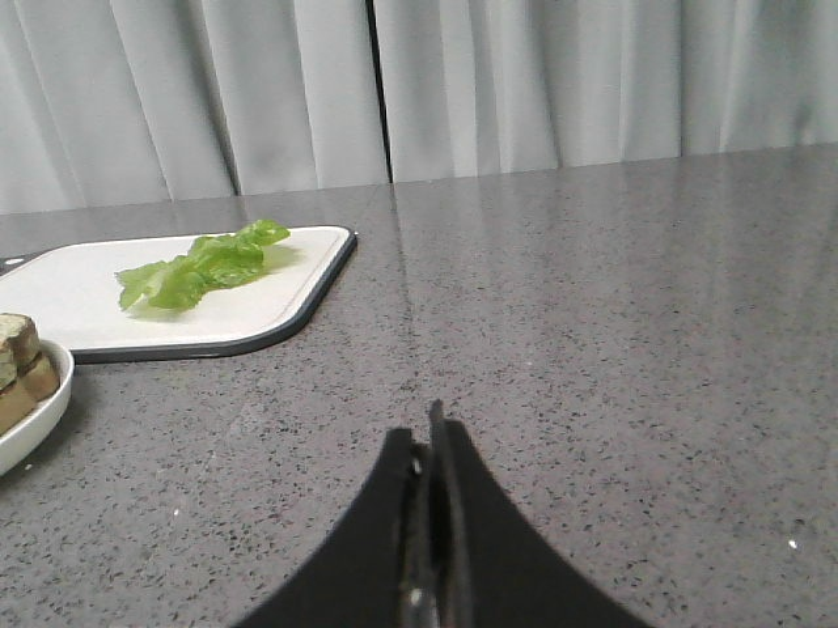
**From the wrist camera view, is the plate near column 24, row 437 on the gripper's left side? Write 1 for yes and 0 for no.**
1

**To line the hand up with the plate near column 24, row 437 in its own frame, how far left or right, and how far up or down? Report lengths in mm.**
The alignment correction needed for the plate near column 24, row 437 in the gripper's frame is 181 millimetres left and 91 millimetres down.

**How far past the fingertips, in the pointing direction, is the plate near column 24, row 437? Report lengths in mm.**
The forward offset of the plate near column 24, row 437 from the gripper's fingertips along the gripper's axis is 154 millimetres.

